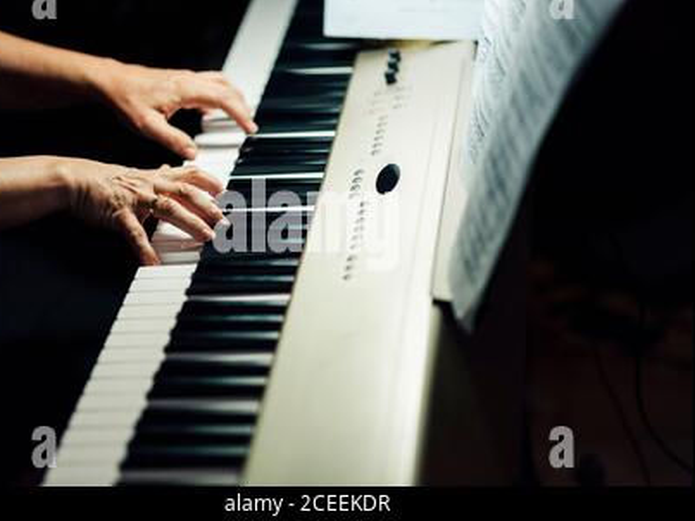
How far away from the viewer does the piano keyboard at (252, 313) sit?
1.21m
